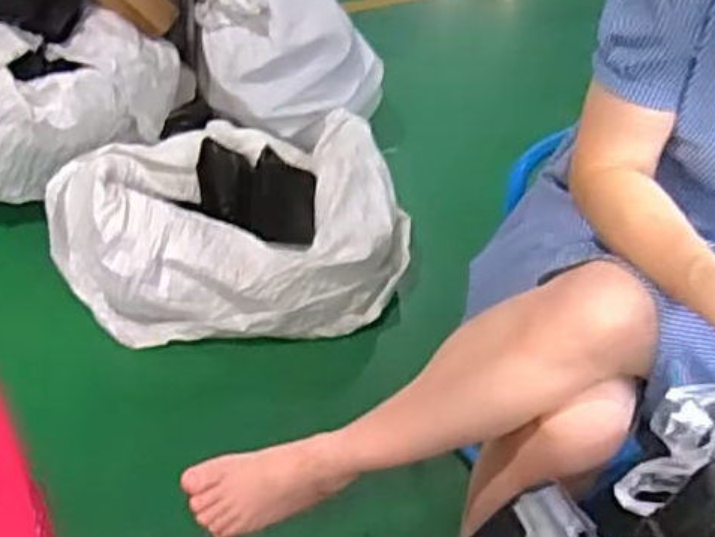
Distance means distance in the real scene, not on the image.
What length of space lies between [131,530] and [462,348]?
2.585ft

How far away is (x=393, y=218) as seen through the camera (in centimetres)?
166.1

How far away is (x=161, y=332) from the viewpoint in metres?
1.56

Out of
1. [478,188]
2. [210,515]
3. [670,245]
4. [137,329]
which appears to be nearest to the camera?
[670,245]

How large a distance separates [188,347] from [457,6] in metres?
1.38

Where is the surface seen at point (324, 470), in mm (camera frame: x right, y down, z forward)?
(-36, 196, 863)

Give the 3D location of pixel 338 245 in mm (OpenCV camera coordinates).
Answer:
(-42, -44, 1590)

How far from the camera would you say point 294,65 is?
1673mm

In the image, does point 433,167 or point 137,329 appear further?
point 433,167

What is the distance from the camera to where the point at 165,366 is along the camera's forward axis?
164.0 cm

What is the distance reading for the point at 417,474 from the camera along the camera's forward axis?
1.42 metres

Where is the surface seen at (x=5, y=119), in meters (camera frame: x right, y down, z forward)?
(-0.651, -0.276, 1.518)

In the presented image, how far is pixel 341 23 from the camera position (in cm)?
168.3

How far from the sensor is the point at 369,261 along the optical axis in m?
1.57

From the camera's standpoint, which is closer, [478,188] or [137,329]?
[137,329]

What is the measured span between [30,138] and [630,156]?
3.704 ft

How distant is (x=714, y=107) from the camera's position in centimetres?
76.9

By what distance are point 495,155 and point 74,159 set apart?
0.90 metres

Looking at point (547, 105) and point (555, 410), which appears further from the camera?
point (547, 105)

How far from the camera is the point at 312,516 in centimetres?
139.4

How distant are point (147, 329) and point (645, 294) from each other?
102.7 centimetres

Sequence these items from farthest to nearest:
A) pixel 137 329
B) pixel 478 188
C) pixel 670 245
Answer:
pixel 478 188, pixel 137 329, pixel 670 245

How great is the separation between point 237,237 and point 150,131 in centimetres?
30.0
